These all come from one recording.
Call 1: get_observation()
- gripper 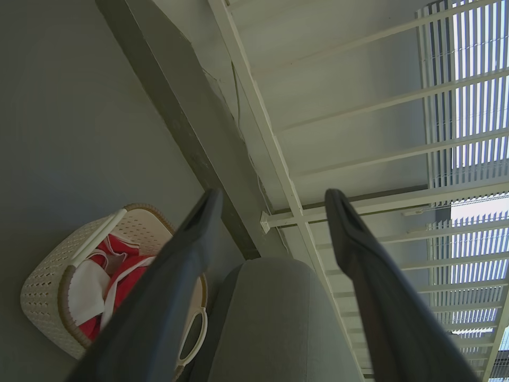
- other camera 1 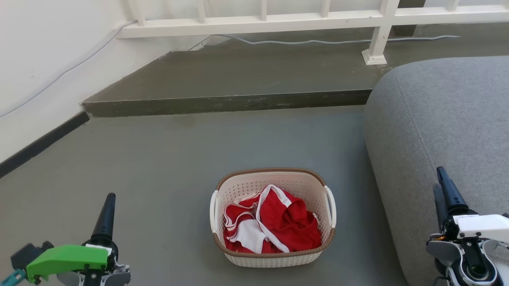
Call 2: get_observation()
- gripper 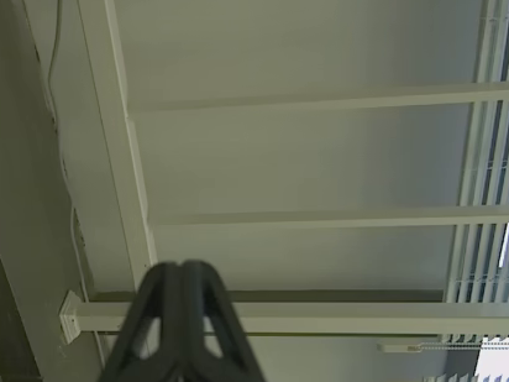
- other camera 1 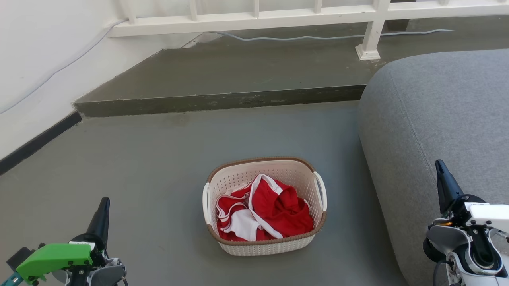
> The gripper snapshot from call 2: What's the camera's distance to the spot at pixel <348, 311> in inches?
40.7 in
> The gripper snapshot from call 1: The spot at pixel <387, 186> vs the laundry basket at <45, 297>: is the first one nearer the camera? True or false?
false
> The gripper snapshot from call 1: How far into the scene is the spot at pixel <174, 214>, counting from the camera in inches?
28.3 in
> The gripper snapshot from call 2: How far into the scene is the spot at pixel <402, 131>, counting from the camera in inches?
40.8 in
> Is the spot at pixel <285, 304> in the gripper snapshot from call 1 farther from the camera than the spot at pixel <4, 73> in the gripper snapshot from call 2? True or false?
false
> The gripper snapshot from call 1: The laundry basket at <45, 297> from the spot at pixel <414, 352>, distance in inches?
16.5 in
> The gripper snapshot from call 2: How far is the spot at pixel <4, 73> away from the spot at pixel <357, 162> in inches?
23.2 in
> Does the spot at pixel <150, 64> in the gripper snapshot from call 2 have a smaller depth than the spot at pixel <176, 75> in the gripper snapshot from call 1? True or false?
false
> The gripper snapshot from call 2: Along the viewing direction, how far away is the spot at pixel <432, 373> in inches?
45.0 in
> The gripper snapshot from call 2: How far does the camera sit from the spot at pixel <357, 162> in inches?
42.0 in
